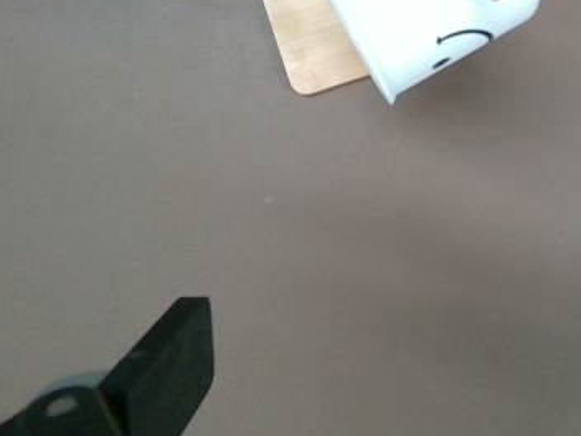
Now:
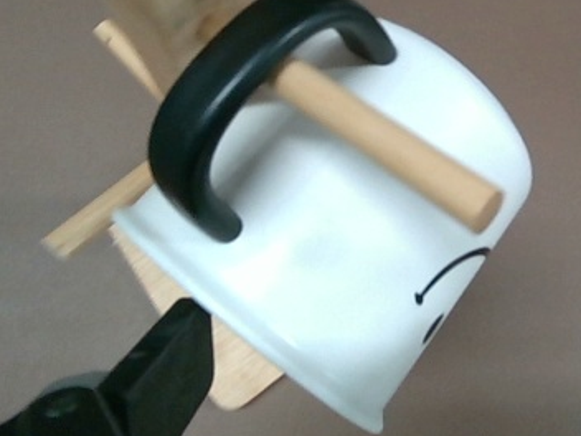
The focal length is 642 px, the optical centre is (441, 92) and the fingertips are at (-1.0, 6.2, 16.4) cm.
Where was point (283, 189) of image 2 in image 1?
out of view
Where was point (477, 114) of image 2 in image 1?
out of view
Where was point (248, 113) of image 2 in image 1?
out of view
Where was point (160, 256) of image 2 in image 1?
out of view
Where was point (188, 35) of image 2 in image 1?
out of view
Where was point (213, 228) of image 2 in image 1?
out of view
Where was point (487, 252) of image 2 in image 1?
[490, 35]
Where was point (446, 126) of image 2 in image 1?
out of view
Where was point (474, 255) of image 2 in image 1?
[481, 33]
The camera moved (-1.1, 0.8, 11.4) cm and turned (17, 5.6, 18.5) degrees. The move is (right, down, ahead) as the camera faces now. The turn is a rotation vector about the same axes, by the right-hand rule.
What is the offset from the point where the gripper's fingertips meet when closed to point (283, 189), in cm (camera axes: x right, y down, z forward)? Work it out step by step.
Match in image 1: out of view, so can't triangulate
Depth ≈ 15.7 cm
Right of the camera = (x - centre x) * depth / focal length = (283 - 441) * 15.7 / 642 = -3.9 cm
Down from the camera = (y - centre y) * depth / focal length = (189 - 92) * 15.7 / 642 = 2.4 cm
From the fingertips = (right, down, depth) - fingertips = (-3.9, 2.4, 15.7) - (-1.0, 6.2, 16.4) = (-2.9, -3.8, -0.7) cm
Between the fingers? no
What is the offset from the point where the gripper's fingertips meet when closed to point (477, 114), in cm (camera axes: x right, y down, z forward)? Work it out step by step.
Match in image 1: out of view, so can't triangulate
Depth ≈ 17.6 cm
Right of the camera = (x - centre x) * depth / focal length = (477 - 441) * 17.6 / 642 = 1.0 cm
Down from the camera = (y - centre y) * depth / focal length = (114 - 92) * 17.6 / 642 = 0.6 cm
From the fingertips = (right, down, depth) - fingertips = (1.0, 0.6, 17.6) - (-1.0, 6.2, 16.4) = (2.0, -5.6, 1.2) cm
Between the fingers? no
